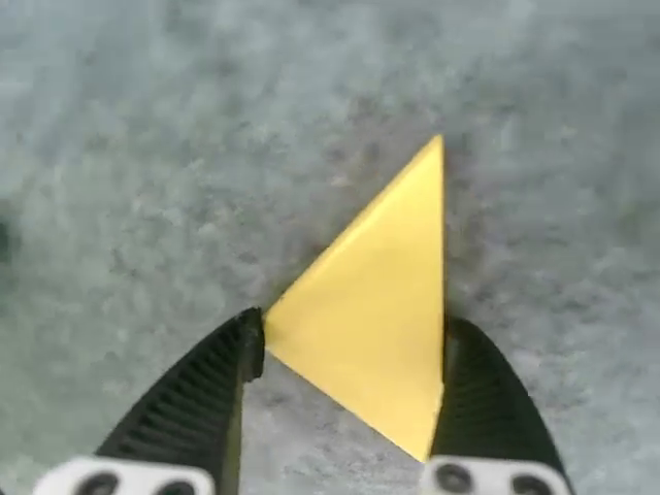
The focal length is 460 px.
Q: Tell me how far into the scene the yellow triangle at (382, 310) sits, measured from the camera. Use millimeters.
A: 102 millimeters
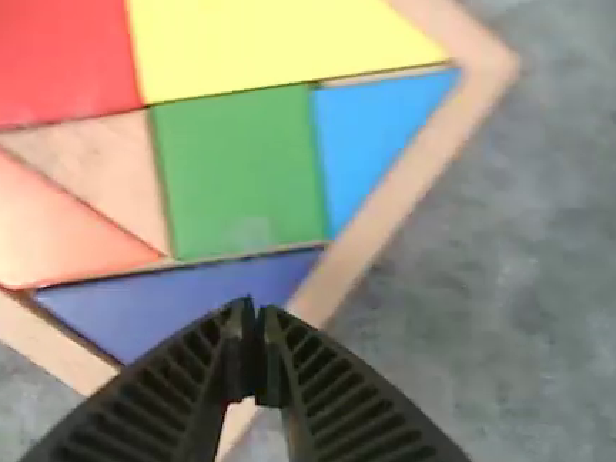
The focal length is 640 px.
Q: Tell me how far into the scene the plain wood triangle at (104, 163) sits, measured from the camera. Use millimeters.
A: 140 millimeters
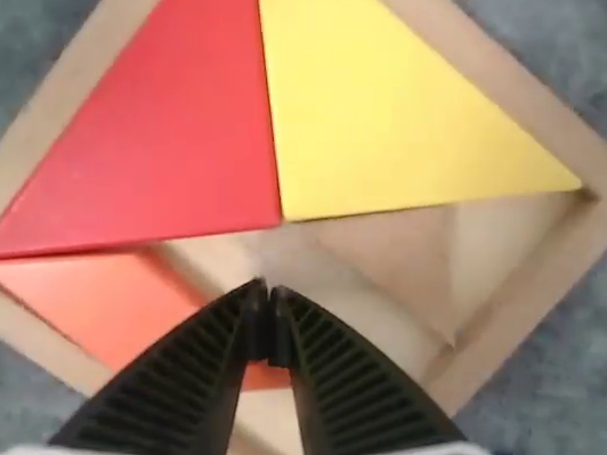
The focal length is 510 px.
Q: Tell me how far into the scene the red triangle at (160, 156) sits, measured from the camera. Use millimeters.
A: 109 millimeters
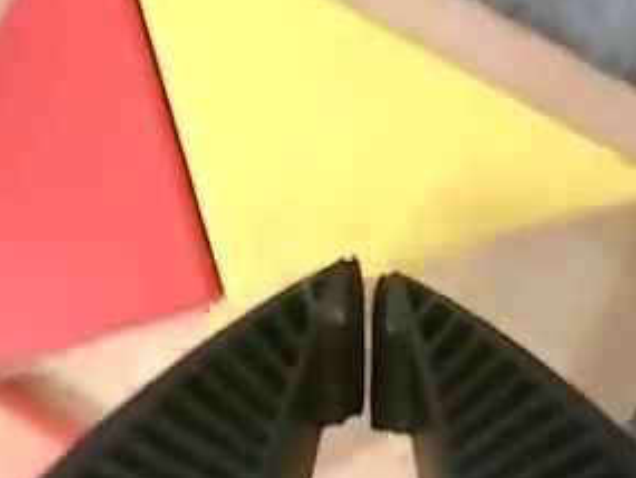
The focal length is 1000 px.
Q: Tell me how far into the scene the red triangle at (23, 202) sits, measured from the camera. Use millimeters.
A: 153 millimeters
